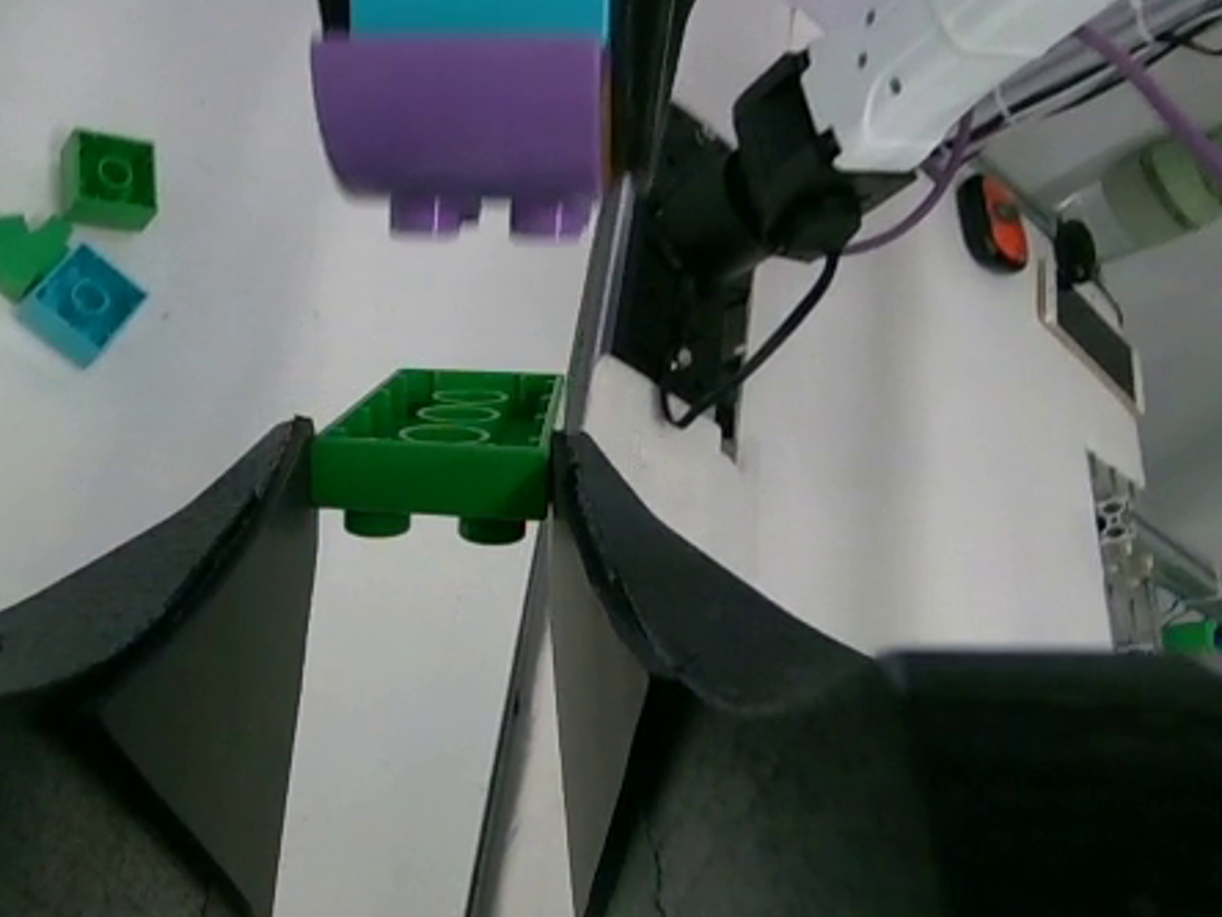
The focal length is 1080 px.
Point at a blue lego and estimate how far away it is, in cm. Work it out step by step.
Position in the image: (83, 301)
Edge pixels: (47, 343), (111, 268)
Size in pixels = √((111 − 47)² + (343 − 268)²) = 99 px
Real size ≈ 3.6 cm
Distance = focal length × real size / size in pixels = 1080 × 3.6 / 99 = 39.3 cm
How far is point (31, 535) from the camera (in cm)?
36.7
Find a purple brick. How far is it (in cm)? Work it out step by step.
Position in the image: (452, 122)
Edge pixels: (322, 134), (600, 138)
Size in pixels = √((600 − 322)² + (138 − 134)²) = 278 px
Real size ≈ 3.1 cm
Distance = focal length × real size / size in pixels = 1080 × 3.1 / 278 = 12.0 cm
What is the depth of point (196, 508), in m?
0.110
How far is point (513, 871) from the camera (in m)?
0.424
